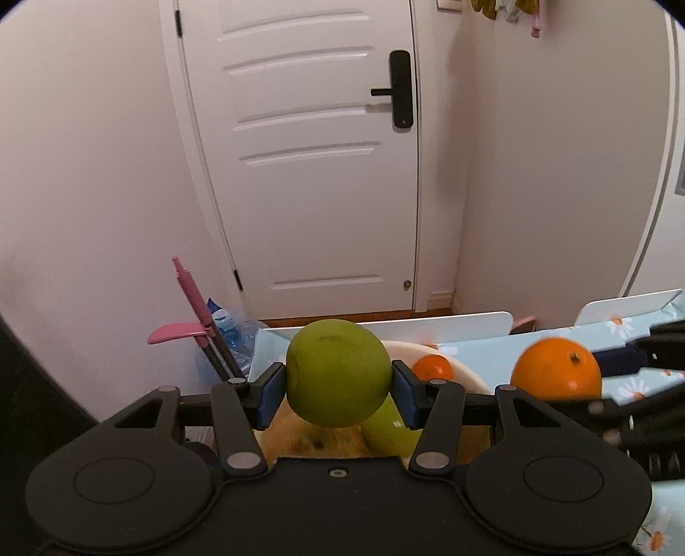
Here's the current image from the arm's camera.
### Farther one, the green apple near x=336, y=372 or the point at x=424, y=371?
point at x=424, y=371

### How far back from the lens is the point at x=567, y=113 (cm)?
43.6

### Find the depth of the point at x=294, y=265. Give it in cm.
131.6

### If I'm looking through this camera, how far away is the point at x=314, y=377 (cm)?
12.8

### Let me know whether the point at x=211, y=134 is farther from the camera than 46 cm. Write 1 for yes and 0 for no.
1

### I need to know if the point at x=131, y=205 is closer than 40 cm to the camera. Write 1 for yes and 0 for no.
0

